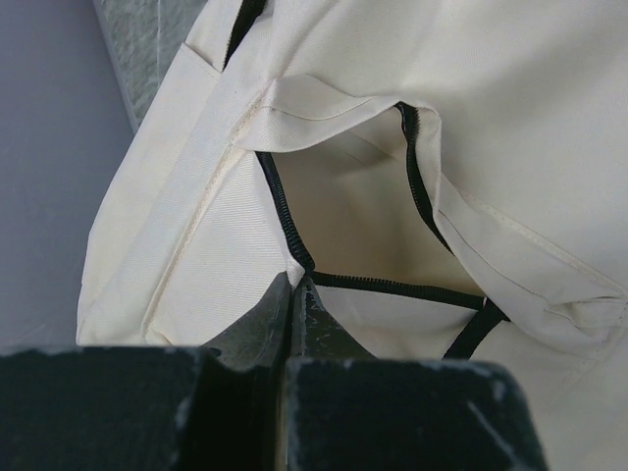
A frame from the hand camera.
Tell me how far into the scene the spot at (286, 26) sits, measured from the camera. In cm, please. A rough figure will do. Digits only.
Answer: 20
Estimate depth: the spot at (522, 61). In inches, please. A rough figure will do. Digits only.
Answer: 9
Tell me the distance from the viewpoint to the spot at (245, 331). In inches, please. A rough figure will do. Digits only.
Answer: 4
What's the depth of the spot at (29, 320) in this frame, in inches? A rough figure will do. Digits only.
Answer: 12
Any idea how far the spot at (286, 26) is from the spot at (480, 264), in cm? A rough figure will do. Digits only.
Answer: 17
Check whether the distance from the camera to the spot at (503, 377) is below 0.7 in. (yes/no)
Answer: No.
